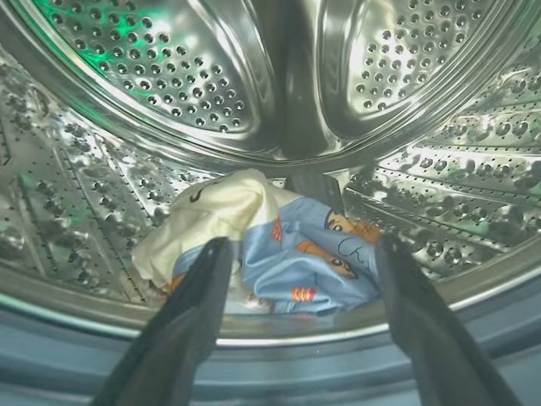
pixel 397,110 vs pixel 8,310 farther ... Pixel 397,110.
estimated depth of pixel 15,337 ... 16.2 cm.
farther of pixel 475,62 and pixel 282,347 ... Pixel 475,62.
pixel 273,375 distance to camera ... 16.6 cm.
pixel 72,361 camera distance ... 16.4 cm.
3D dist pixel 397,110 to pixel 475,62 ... 7.9 cm.
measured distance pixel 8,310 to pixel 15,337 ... 1.4 cm.
